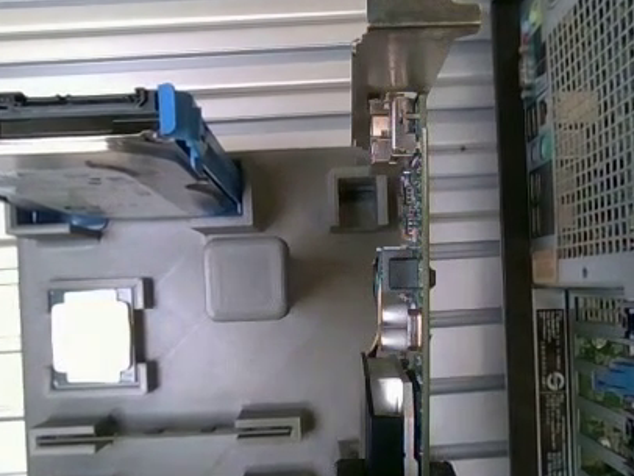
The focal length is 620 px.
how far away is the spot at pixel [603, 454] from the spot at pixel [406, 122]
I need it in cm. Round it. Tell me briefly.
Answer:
Estimated: 22 cm.
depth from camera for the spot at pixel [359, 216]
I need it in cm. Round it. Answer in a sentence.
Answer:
That's 34 cm.
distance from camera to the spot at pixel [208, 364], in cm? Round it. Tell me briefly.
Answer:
Approximately 35 cm.
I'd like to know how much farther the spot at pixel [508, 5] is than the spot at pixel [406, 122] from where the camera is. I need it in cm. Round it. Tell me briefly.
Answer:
Looks like 18 cm.
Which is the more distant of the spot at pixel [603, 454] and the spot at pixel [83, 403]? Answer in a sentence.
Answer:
That's the spot at pixel [83, 403].
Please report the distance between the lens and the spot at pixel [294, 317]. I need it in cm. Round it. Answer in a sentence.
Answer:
I'd say 35 cm.
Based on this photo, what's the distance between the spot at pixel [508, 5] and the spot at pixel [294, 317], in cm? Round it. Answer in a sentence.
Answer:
It comes to 21 cm.
